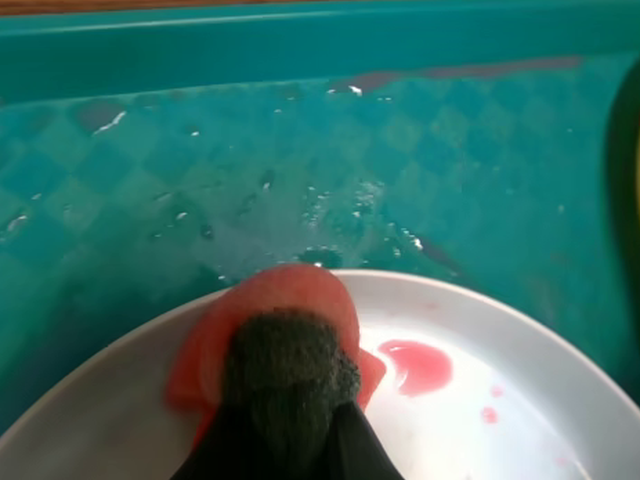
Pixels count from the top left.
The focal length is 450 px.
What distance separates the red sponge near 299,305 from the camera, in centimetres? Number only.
8.8

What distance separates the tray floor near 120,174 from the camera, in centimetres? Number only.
11.9

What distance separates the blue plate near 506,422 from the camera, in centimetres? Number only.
12.7

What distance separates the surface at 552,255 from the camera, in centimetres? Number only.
14.8

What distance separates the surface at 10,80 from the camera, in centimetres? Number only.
11.3

